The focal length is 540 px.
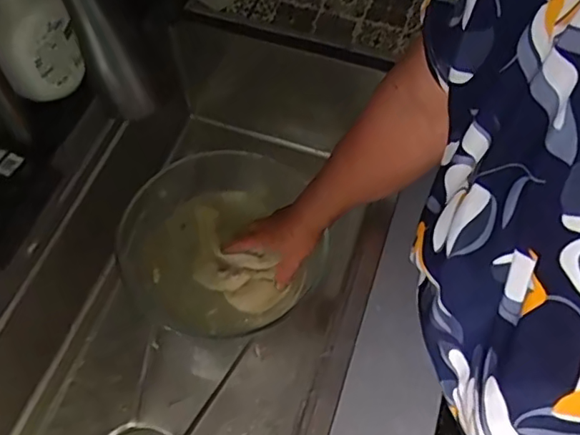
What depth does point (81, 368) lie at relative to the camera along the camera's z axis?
70.7 centimetres

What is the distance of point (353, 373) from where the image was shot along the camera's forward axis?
516mm

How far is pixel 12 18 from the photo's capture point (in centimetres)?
54.4

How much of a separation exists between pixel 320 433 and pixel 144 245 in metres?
0.387

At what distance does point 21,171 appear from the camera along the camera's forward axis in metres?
0.581

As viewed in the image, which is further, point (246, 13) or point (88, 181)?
point (246, 13)

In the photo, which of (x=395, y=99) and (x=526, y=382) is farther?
(x=395, y=99)

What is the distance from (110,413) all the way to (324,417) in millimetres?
323

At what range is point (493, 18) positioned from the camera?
0.955ft

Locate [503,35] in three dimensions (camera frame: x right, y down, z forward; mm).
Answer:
(114, -97, 292)

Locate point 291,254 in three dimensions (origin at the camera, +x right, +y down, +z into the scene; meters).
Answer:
(0.002, 0.043, 0.633)

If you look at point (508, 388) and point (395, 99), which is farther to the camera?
point (395, 99)

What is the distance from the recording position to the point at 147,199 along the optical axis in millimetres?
723

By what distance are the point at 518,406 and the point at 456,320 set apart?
0.091 m

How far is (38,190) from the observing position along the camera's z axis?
1.886 ft

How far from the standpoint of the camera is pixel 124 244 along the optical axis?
0.742 meters

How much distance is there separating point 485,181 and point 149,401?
568 mm

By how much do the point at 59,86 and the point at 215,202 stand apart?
0.874 ft

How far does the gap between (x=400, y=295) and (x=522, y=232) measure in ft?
0.932

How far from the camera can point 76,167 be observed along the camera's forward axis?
0.619 meters

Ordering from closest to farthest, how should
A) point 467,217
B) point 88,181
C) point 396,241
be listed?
point 467,217 < point 396,241 < point 88,181

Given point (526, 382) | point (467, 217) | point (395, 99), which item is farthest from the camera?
point (395, 99)

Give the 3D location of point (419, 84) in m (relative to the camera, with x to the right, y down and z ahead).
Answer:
(0.104, -0.107, 0.439)
